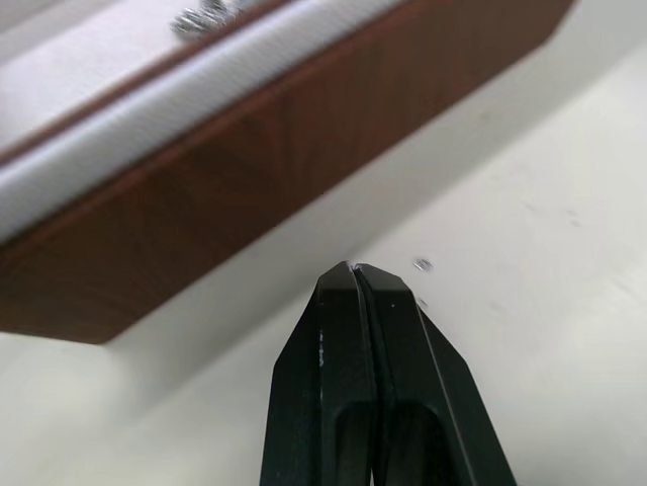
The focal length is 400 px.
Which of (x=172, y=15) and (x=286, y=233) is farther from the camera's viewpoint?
(x=172, y=15)

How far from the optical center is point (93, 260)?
0.253 ft

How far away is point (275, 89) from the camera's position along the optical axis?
0.239 ft

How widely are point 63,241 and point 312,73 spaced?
55mm

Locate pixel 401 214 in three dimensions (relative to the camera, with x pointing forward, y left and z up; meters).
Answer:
(0.116, -0.023, 0.008)

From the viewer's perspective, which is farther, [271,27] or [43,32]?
[43,32]

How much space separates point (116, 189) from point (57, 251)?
0.052 ft

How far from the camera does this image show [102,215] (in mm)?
71

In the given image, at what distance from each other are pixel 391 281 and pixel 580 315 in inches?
2.20

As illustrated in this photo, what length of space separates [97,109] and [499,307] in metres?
0.098

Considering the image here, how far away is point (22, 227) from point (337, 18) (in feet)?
0.211

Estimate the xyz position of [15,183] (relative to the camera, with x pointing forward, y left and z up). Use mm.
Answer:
(61, 48, 9)

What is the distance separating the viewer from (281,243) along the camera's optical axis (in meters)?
0.113

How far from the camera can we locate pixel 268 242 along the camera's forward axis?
11.3cm

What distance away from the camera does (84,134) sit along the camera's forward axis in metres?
0.063

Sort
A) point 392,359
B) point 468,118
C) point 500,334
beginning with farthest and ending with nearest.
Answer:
point 468,118, point 500,334, point 392,359

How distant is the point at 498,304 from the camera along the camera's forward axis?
101 millimetres

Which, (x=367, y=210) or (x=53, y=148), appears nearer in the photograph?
(x=53, y=148)

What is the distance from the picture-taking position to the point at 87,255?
2.95 inches

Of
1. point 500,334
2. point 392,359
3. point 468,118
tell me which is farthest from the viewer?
point 468,118

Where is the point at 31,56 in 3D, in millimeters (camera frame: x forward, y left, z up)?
(142, 105, 67)

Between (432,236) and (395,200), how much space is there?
1.5 centimetres

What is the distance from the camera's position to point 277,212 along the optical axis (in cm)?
10.8
